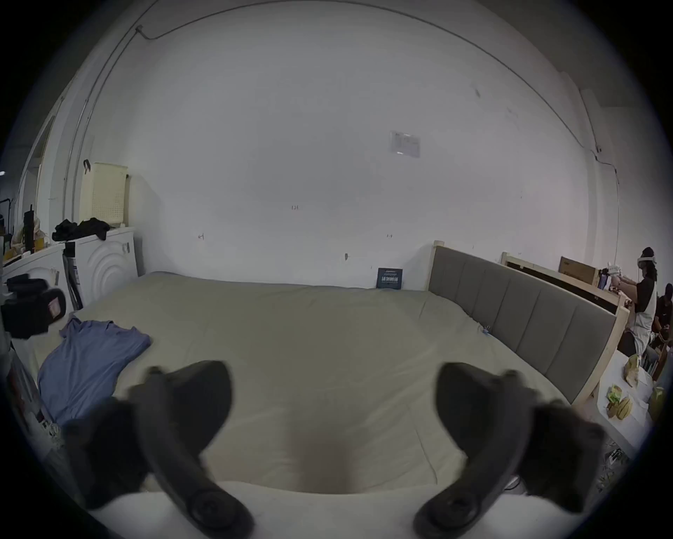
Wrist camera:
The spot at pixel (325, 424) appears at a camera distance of 0.340 m.
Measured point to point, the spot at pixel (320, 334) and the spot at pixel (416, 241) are 0.928 m apart.
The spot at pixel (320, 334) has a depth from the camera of 0.684 m.
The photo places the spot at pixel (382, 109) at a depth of 1.015 m.
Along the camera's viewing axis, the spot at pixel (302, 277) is 1.244 m out.
